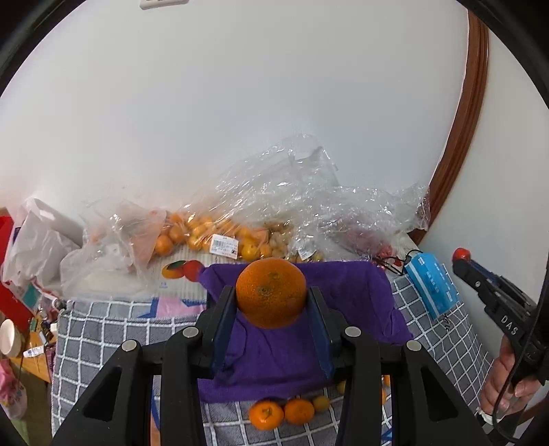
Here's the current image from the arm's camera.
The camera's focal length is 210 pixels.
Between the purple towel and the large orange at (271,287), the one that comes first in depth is the large orange.
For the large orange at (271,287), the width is 3.7 cm.
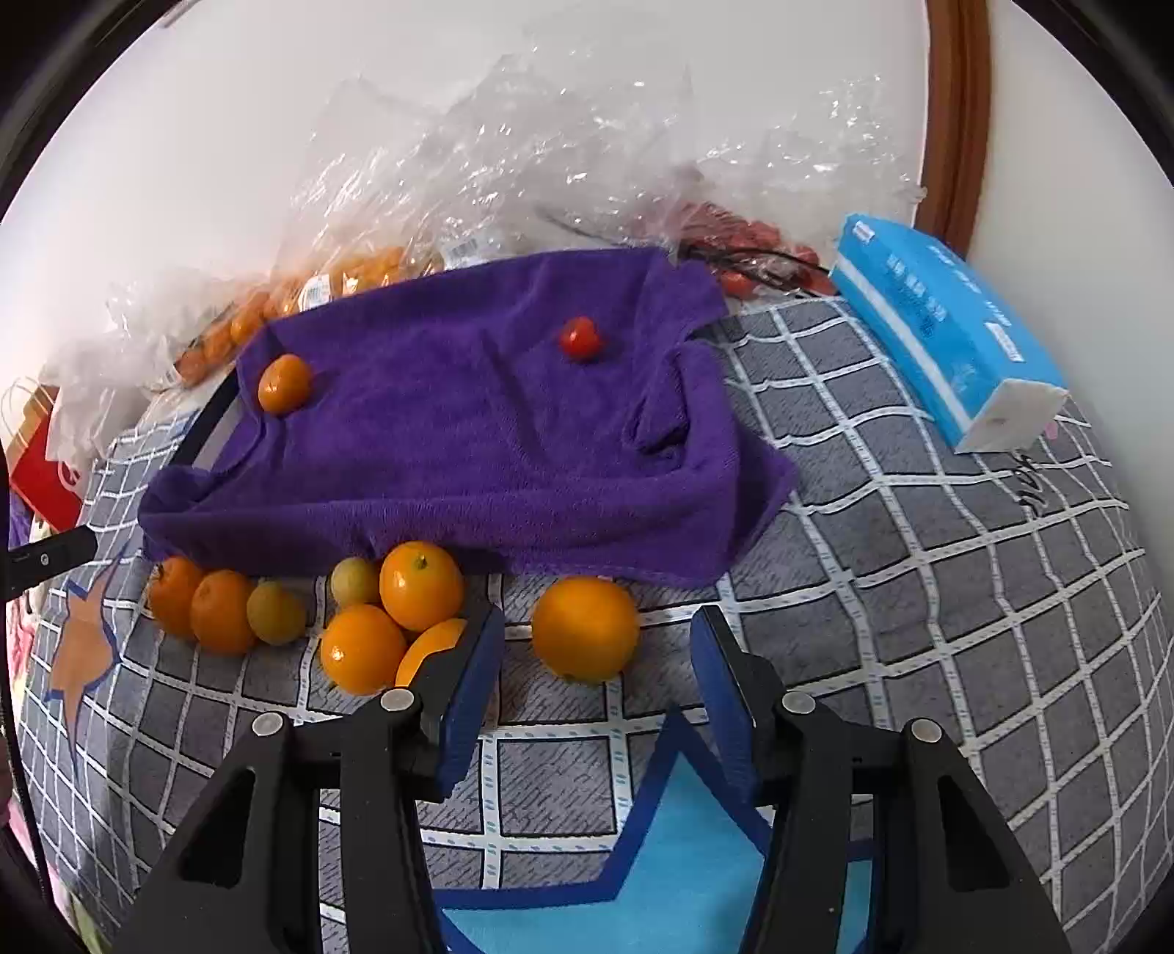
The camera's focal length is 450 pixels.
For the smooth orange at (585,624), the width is 3.2 cm.
